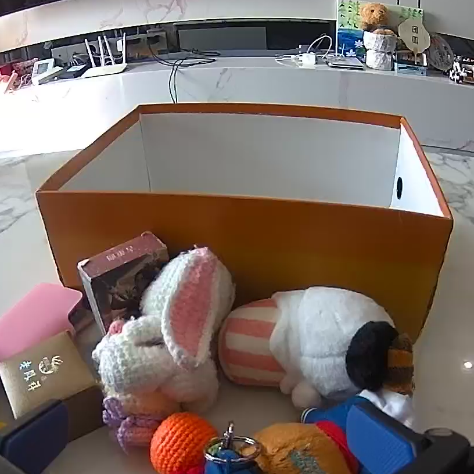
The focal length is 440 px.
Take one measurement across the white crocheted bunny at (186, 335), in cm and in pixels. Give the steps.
True size ≈ 11.7 cm
Edges: (107, 423), (233, 285)
Size in the image = sqrt((233 - 107)^2 + (423 - 285)^2) = 187 px
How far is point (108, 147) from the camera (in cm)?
40.4
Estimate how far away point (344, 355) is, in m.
0.230
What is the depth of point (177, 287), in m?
0.252
